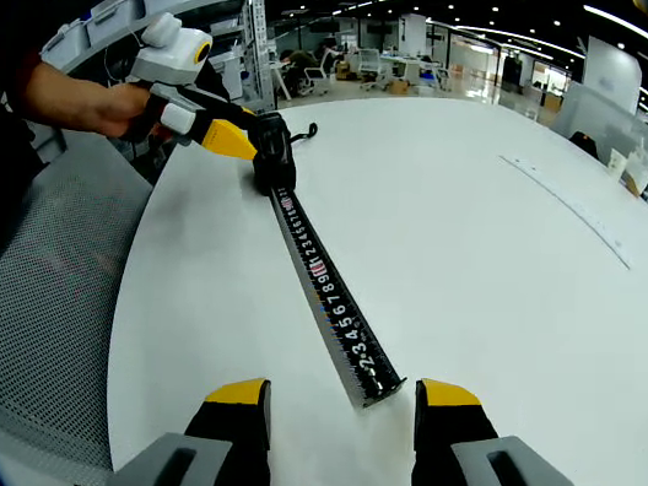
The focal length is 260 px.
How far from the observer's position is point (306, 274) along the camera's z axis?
7.39 inches

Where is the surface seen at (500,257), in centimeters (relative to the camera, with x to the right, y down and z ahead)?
(15.9, 1.1, 19.6)

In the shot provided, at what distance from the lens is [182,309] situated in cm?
17.9

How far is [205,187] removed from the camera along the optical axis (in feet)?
1.068

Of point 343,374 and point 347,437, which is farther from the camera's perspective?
point 343,374

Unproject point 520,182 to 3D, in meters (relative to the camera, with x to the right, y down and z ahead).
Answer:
(0.290, -0.095, 0.298)

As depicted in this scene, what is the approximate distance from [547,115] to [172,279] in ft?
19.348

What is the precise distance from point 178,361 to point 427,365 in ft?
0.544

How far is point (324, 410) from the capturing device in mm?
123

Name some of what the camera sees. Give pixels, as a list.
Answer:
- mesh chair [33, 308]

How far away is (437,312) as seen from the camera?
0.538 ft

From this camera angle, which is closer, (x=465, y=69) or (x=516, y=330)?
(x=516, y=330)

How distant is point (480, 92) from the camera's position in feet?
12.714

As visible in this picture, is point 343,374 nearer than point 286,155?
Yes

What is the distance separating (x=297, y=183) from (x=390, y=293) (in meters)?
0.180

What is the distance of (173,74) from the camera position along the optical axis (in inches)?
7.34

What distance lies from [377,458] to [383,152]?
35.7cm

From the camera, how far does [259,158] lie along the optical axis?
0.273 metres
